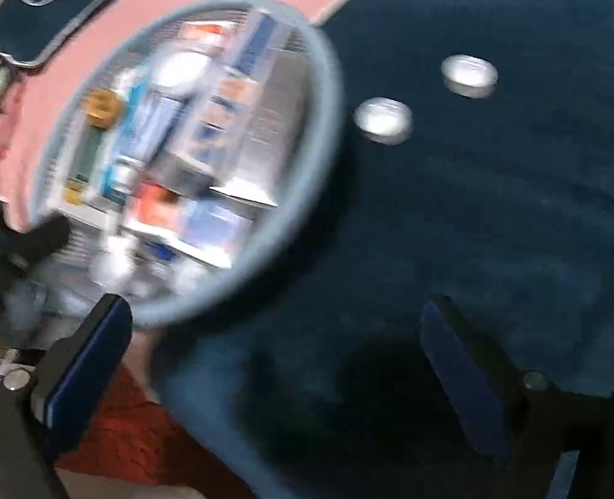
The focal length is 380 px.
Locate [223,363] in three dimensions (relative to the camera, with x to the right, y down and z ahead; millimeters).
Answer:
(-53, 75, 236)

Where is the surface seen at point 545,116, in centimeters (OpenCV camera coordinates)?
(16.0, -8.1, 20.3)

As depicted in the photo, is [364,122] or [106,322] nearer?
[106,322]

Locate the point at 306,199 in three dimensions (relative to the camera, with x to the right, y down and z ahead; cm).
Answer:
(0.0, -2.3, 17.5)

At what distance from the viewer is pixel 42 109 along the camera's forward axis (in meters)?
0.427

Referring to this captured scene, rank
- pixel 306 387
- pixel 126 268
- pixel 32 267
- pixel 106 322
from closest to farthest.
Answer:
pixel 106 322 → pixel 32 267 → pixel 306 387 → pixel 126 268

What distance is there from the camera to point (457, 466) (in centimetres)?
16.7

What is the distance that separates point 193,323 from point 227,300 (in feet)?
0.103

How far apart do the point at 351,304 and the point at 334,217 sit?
2.24 inches

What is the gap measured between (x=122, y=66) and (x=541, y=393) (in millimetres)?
358

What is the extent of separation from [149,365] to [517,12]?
1.386 ft

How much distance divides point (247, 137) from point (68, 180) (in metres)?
0.156

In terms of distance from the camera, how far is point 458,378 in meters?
0.090

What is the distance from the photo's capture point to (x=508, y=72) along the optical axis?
8.75 inches

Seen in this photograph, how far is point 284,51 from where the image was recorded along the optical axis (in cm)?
19.4

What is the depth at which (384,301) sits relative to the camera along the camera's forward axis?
21.3 centimetres

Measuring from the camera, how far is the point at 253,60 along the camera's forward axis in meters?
0.189

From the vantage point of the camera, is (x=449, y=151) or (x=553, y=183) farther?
(x=449, y=151)

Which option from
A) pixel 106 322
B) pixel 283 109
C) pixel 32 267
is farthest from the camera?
pixel 283 109

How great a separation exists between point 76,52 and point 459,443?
663mm

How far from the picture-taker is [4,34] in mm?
482

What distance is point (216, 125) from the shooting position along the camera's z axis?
0.171 m
